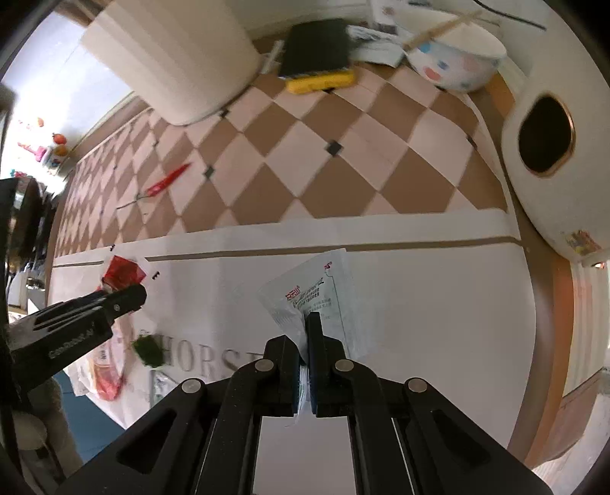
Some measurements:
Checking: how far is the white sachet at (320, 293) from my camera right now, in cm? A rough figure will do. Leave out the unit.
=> 12
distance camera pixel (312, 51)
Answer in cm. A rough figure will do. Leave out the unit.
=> 18
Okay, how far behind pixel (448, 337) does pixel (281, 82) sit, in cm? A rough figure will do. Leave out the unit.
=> 9
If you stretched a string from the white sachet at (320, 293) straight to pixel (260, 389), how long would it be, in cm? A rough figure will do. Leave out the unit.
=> 6
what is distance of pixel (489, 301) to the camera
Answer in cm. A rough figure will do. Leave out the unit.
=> 12
